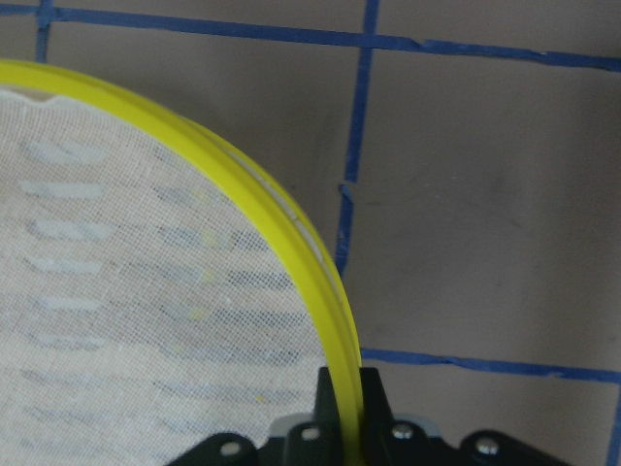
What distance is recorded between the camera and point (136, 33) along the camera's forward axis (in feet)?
1.10

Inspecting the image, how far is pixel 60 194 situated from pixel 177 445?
0.323ft

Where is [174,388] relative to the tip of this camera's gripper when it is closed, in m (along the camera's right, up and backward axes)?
(-0.061, 0.002, -0.002)

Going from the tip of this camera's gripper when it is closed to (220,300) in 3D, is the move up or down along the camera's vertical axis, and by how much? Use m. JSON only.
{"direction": "up", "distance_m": 0.034}

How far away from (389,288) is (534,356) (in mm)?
127

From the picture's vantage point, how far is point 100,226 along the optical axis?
0.16 metres

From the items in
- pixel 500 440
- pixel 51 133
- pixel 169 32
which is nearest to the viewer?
pixel 500 440

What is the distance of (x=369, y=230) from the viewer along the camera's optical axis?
34.7 cm

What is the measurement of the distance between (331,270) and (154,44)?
27.6cm

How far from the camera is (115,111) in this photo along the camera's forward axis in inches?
4.75

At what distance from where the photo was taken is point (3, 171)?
15.3 centimetres

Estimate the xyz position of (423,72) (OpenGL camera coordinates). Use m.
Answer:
(0.082, 0.119, -0.333)

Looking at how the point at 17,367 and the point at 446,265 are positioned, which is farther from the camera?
the point at 446,265

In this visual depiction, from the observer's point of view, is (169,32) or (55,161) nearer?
(55,161)

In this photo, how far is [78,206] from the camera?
0.15m

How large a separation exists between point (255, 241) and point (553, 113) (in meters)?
0.29

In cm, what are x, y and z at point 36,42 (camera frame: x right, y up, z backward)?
(-20.7, 14.3, -33.6)

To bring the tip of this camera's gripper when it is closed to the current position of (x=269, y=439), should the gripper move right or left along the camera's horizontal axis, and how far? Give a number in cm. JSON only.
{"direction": "left", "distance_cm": 2.3}

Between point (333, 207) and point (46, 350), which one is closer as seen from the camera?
point (46, 350)

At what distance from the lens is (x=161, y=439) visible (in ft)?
0.54

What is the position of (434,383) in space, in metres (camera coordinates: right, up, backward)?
(0.097, -0.120, -0.358)

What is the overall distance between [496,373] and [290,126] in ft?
0.82

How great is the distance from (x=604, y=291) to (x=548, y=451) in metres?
0.14

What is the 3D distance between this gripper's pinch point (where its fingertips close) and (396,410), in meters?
0.23

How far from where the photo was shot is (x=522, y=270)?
34.8cm

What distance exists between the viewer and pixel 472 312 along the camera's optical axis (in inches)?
13.84

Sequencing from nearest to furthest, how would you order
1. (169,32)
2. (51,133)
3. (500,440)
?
1. (500,440)
2. (51,133)
3. (169,32)
